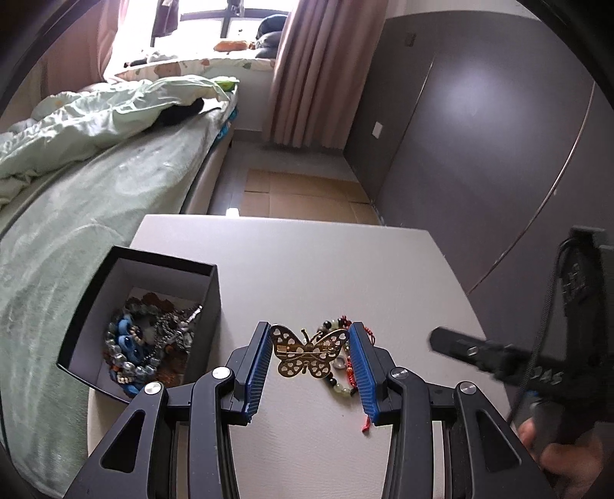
farther target (pixel 243,80, the box at pixel 114,299): pixel 243,80
lens-to-pixel 308,351 distance: 4 inches
camera distance difference pixel 286,63 vs pixel 333,393: 33 inches
pixel 309,138 distance from viewpoint: 56 inches
distance between the box at pixel 114,299 and the gold butterfly brooch at pixel 307,355: 7 inches
camera range to the gold butterfly brooch at pixel 307,355: 5 inches
pixel 428,331 farther than pixel 146,281 by: 2 inches
